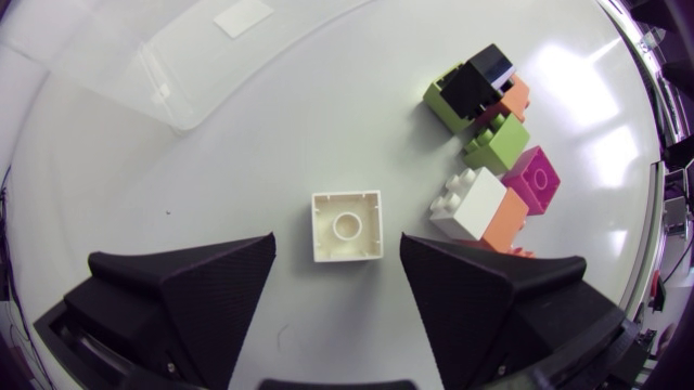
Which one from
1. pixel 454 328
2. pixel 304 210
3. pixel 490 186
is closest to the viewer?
pixel 454 328

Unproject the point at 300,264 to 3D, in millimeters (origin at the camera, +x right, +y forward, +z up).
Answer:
(-20, 128, -48)

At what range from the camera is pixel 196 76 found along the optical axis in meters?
0.15

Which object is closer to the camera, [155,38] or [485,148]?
[485,148]

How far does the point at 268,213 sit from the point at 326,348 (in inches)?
3.42

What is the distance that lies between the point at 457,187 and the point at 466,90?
0.161ft

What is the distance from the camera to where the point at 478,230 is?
0.328 ft

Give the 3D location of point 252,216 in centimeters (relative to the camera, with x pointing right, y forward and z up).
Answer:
(-4.8, 13.2, -2.2)

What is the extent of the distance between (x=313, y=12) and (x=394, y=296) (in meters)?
0.20

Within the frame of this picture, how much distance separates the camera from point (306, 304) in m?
0.12

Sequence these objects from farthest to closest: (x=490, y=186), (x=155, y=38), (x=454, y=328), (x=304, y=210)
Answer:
1. (x=155, y=38)
2. (x=304, y=210)
3. (x=490, y=186)
4. (x=454, y=328)

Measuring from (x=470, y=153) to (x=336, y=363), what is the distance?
148 millimetres

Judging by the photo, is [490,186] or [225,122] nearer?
[490,186]

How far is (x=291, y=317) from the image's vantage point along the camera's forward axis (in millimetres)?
122

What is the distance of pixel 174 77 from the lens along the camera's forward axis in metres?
0.15

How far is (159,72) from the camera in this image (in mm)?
151

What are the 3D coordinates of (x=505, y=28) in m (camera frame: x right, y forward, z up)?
(0.163, 0.163, 0.143)

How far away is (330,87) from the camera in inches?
5.77

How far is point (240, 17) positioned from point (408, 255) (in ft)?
0.67

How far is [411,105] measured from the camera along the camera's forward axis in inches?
5.70

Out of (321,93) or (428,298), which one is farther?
(321,93)

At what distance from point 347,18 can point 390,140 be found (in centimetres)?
10.2

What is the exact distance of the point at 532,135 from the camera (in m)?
0.14
